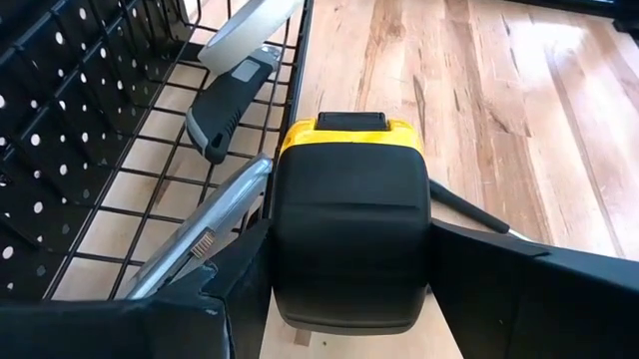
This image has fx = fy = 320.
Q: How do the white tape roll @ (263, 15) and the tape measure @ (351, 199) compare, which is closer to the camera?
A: Looks like the tape measure.
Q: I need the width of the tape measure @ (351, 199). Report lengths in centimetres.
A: About 4.5 cm across.
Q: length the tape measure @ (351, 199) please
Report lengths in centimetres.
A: Probably 7.5 cm.
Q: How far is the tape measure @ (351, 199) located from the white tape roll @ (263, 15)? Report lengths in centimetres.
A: My estimate is 16.1 cm.
